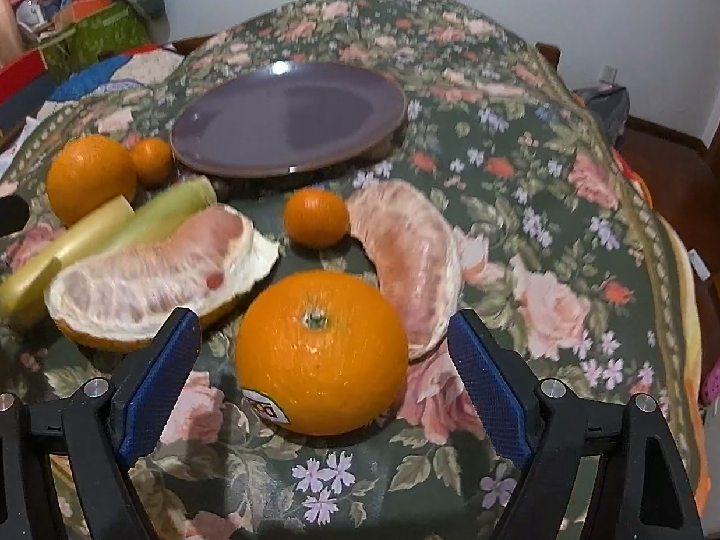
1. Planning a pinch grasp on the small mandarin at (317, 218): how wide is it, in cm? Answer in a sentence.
Side to side, the width of the small mandarin at (317, 218) is about 3.3 centimetres.
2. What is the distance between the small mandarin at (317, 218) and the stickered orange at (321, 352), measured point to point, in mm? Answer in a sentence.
As the crow flies, the small mandarin at (317, 218) to the stickered orange at (321, 352) is 82 millimetres.
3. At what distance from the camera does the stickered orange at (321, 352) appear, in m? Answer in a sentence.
The stickered orange at (321, 352) lies at roughly 0.105 metres from the camera.
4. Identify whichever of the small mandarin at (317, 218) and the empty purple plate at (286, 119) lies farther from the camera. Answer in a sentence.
Of the two, the small mandarin at (317, 218) and the empty purple plate at (286, 119), the farther is the empty purple plate.
